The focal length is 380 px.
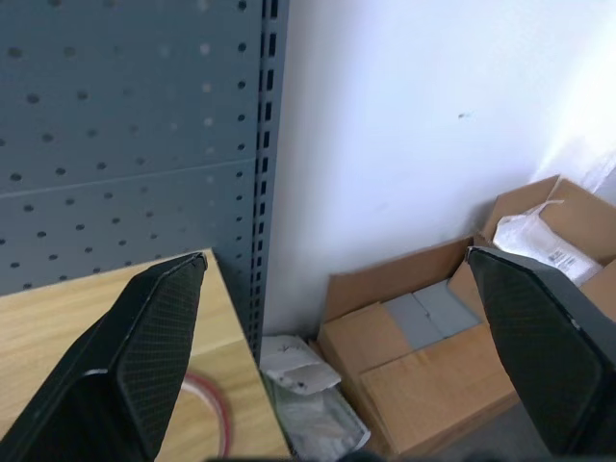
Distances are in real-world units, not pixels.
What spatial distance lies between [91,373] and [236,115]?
276 millimetres

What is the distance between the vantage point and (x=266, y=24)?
10.72 inches

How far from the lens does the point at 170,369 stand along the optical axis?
7.9 cm

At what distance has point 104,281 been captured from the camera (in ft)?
1.09

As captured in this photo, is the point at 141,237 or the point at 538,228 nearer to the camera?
the point at 141,237

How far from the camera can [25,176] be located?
26.1cm

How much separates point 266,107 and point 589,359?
0.30m

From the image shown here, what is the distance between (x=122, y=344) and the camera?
0.206ft

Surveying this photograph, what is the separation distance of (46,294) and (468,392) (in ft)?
2.52

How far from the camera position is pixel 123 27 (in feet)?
0.75

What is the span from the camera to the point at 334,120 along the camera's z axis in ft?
1.63

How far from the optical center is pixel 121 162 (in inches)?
11.28

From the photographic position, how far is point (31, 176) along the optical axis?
0.26 m

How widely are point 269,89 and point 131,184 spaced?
0.446 feet

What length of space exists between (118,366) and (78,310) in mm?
293

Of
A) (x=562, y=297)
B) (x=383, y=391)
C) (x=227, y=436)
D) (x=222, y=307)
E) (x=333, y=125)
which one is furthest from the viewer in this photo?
(x=383, y=391)

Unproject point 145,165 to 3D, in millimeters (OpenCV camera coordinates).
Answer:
(-125, -53, 298)

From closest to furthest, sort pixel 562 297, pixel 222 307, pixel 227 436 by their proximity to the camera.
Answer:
pixel 562 297 < pixel 227 436 < pixel 222 307

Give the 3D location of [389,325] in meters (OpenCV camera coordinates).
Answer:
(0.201, 0.222, 0.893)

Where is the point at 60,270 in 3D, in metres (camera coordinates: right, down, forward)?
(-0.210, 0.034, 0.324)

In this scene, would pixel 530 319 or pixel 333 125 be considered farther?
pixel 333 125

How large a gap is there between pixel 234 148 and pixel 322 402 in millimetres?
656

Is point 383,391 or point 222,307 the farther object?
point 383,391
